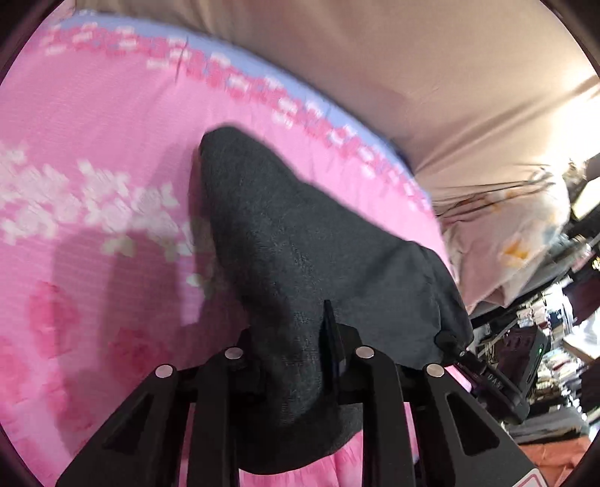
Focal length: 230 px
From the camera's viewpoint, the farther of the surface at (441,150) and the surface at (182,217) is the surface at (441,150).
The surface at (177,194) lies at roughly 6 in from the camera.
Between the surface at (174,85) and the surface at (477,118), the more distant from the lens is the surface at (477,118).
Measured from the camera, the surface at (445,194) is 26 in away.
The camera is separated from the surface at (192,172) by 6 in.
